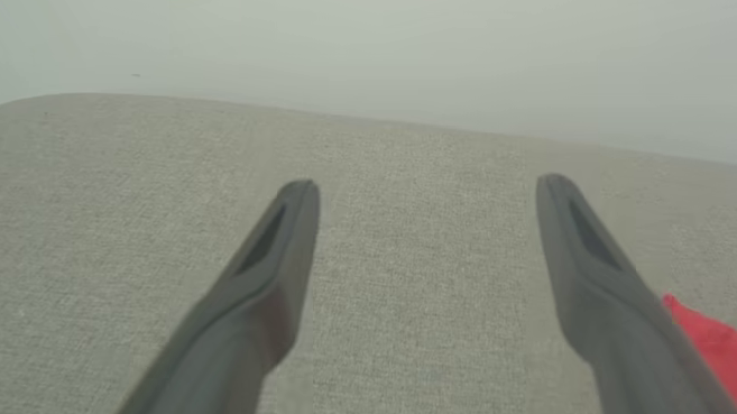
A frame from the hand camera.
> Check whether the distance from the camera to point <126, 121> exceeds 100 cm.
nope
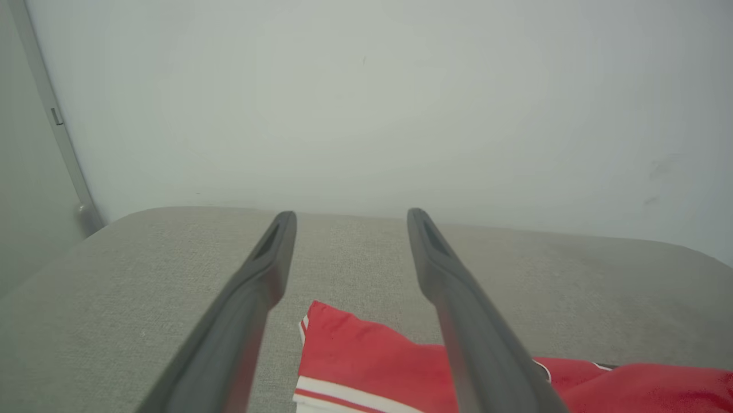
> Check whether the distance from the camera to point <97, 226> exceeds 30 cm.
yep
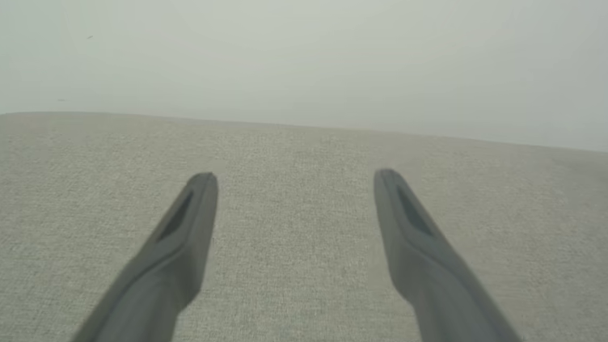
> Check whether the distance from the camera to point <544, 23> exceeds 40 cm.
yep
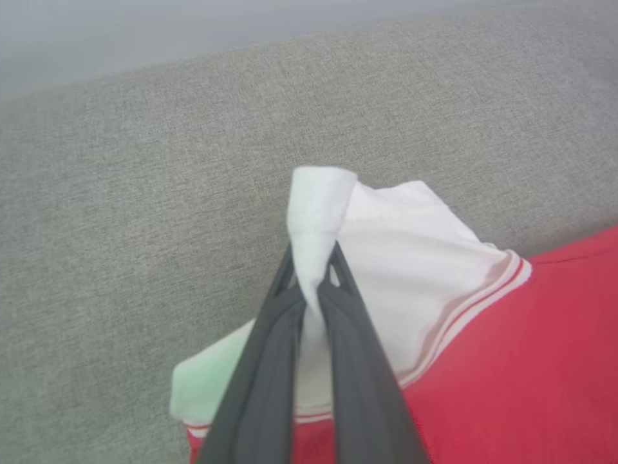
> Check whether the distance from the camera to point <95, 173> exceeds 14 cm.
yep
